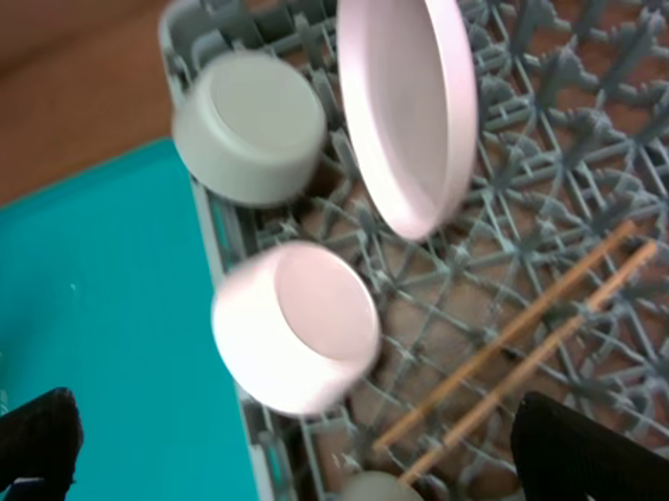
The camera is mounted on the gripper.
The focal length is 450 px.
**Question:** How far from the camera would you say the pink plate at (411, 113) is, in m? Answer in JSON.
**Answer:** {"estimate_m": 0.306}

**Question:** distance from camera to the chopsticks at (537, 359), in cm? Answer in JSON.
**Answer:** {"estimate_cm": 33.4}

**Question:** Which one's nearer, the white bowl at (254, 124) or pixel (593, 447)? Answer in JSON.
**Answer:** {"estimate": "pixel (593, 447)"}

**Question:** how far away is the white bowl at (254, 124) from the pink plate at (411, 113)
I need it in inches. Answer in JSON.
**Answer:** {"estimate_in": 4.2}

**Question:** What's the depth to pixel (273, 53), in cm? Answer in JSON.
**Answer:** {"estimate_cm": 42.7}

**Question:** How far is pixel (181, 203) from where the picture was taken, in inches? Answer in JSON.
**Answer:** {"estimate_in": 17.4}

